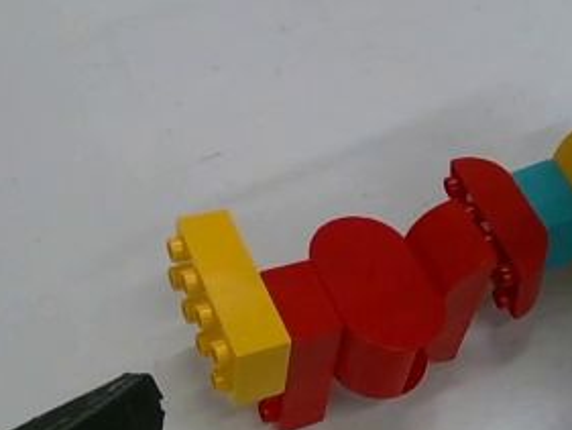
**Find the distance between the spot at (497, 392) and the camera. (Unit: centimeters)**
31 cm from the camera.

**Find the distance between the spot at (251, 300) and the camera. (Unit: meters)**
Somewhere near 0.27 m.

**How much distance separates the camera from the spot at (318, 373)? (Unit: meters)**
Looks like 0.28 m.

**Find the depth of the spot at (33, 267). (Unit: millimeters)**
382 mm, roughly.

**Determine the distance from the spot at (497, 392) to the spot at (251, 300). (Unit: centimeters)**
roughly 11 cm

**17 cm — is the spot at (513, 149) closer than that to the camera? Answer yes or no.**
no

